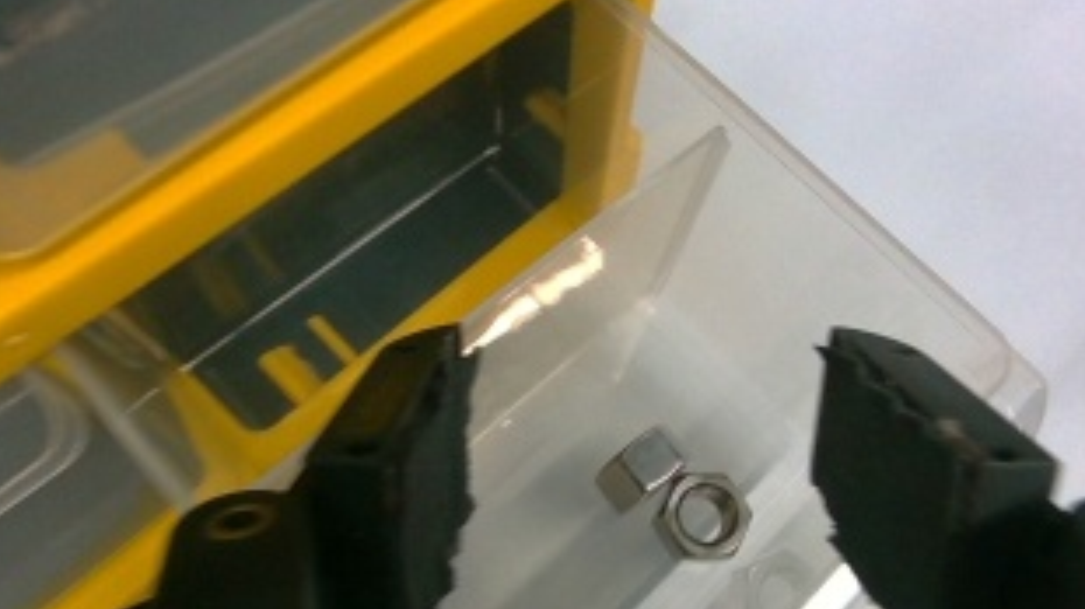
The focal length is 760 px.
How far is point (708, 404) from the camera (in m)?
0.23
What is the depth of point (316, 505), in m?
0.08
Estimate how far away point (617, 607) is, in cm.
20.6
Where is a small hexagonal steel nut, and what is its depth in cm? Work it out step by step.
Position in the image: (712, 491)
Edge pixels: (659, 516), (750, 516)
Span in the image = 750 - 659 = 91 px
Physical span ≈ 2.3 cm
Depth = focal length * physical span / span in the image = 760 * 2.3 / 91 = 19.2 cm
